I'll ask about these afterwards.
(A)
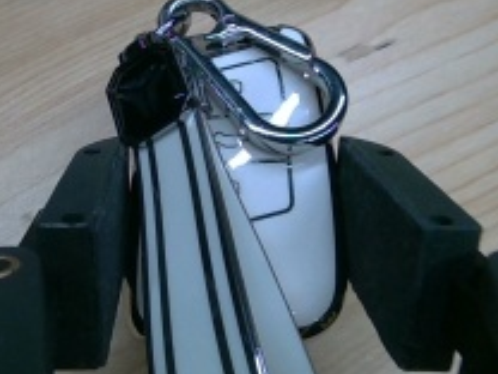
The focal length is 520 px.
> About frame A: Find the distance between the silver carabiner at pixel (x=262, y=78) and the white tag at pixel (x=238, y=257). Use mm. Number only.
63
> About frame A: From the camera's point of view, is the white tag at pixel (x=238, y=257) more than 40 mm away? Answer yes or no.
Yes
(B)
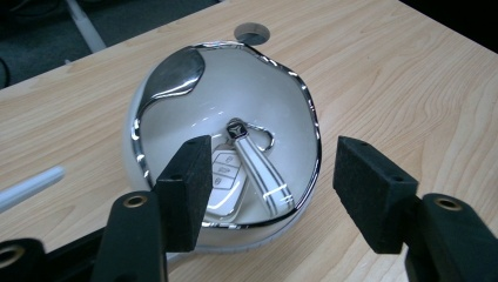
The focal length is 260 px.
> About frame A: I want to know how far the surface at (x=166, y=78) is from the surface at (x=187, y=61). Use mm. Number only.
7
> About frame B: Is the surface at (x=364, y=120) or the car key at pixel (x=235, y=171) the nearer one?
car key at pixel (x=235, y=171)
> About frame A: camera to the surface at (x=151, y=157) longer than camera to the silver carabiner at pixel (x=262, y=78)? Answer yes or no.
No
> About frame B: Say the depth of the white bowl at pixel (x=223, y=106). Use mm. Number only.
210
